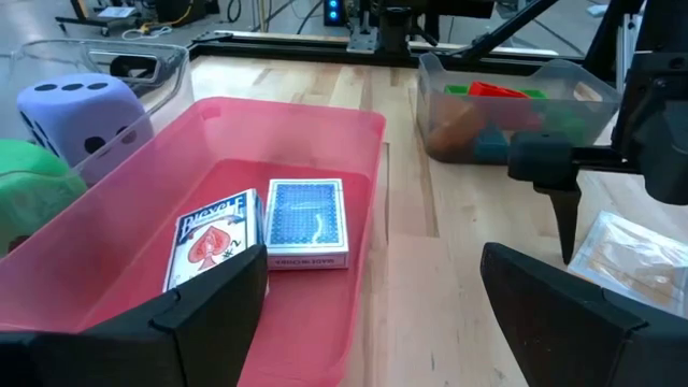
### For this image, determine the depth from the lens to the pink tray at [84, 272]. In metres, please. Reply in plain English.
Estimated at 0.223 metres.

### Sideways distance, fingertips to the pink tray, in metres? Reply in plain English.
That's 0.180 metres left.

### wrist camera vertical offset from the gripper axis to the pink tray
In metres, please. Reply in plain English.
I'd say 0.067 metres down.

